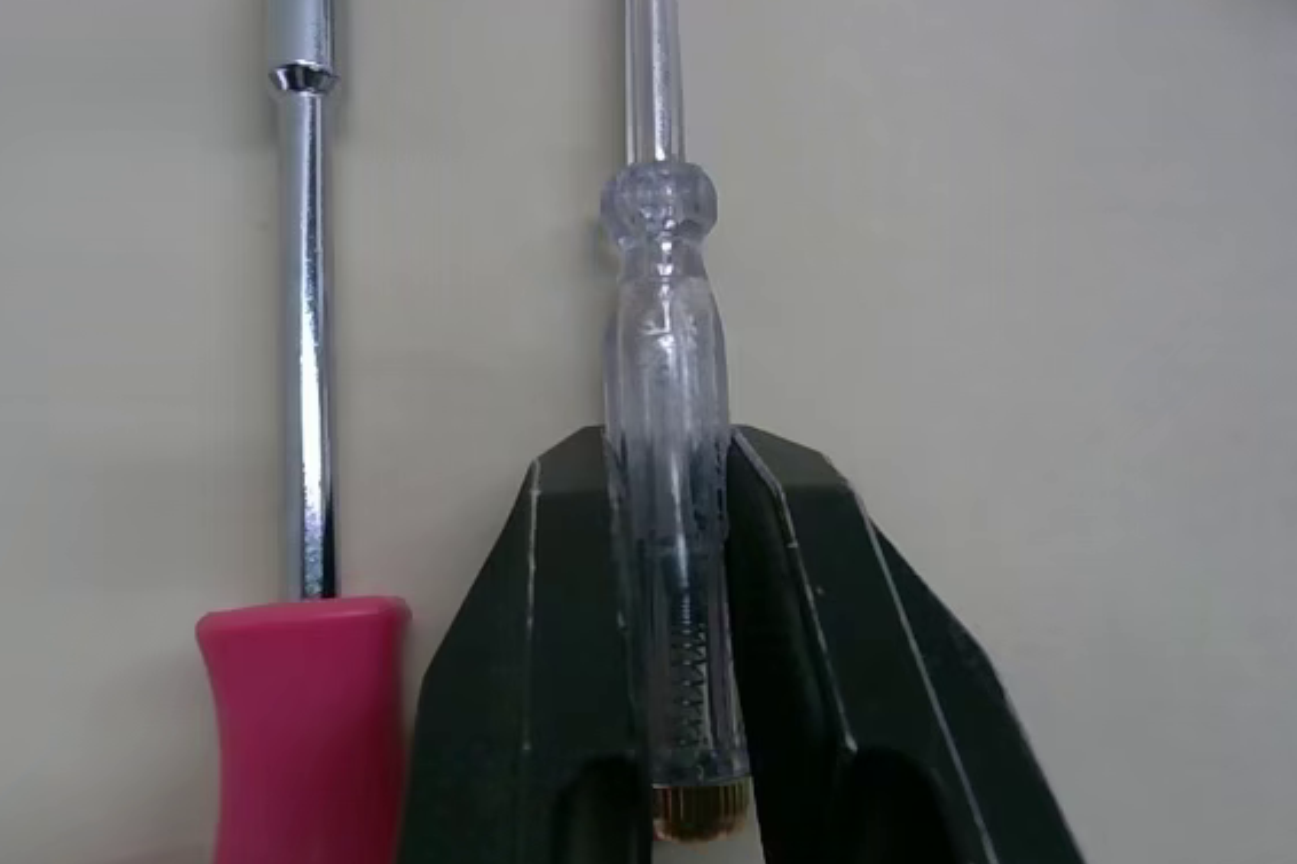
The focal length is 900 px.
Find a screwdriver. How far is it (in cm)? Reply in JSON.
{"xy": [667, 425], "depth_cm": 9.6}
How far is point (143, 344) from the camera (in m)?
0.10
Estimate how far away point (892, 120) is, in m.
0.11
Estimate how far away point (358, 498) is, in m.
0.10
